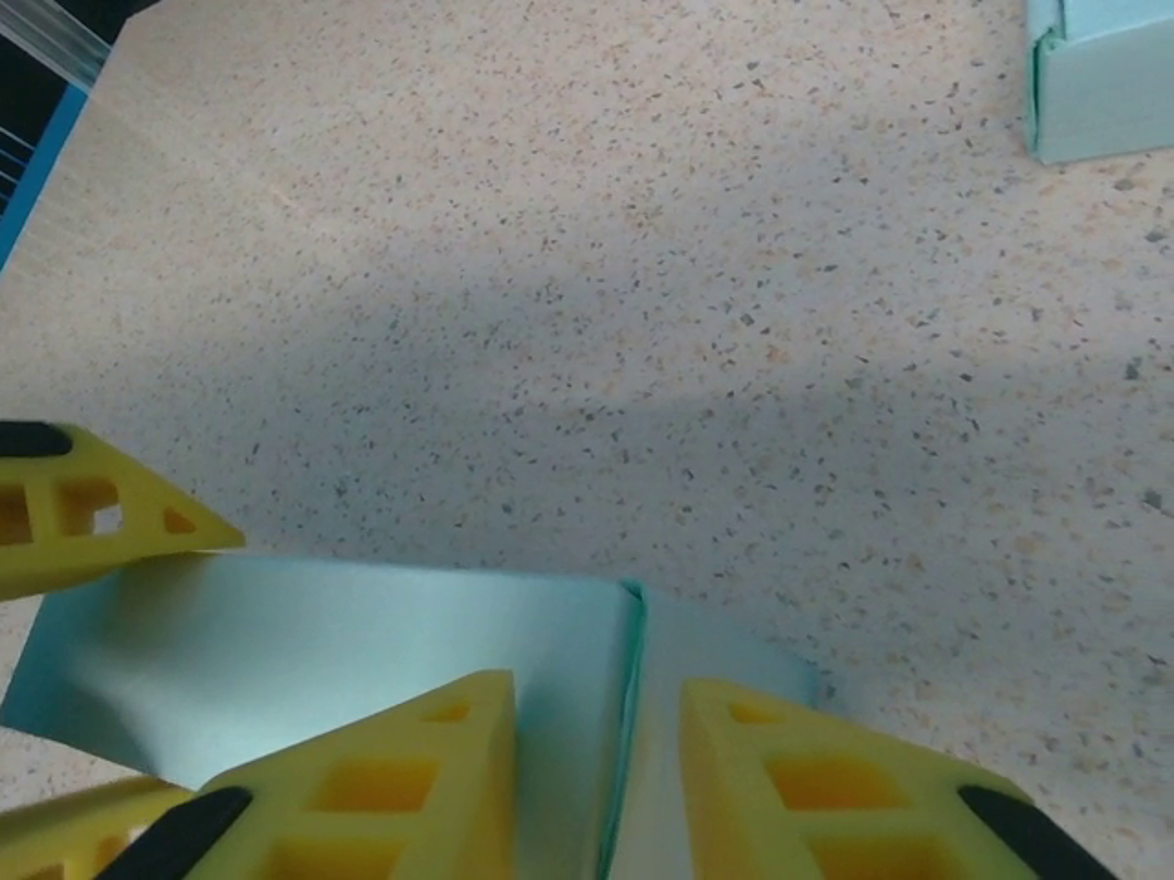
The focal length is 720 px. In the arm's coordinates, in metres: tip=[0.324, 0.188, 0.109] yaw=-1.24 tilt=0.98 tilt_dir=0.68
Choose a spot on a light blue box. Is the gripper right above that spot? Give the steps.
Light blue box: pixel (1097, 54)
Where the gripper would land: (600, 714)
Error right in the image ≈ 0.098 m
Error up in the image ≈ 0.140 m
Image right, in the arm's axes = (cos(yaw), sin(yaw)) = (cos(-1.24), sin(-1.24)) = (0.325, -0.946)
Image up, in the arm's axes = (-sin(yaw), cos(yaw)) = (0.946, 0.325)
Move = error right · image right + error up · image up = 0.098 · (0.325, -0.946) + 0.140 · (0.946, 0.325) = (0.164, -0.047) m
New position = tip + move = (0.324, 0.188) + (0.164, -0.047) = (0.488, 0.141) m
Distance to move = √(0.164² + (-0.047)²) = 0.171 m
Lined up (within 0.02 m)? 0.171 ≥ 0.02, so no
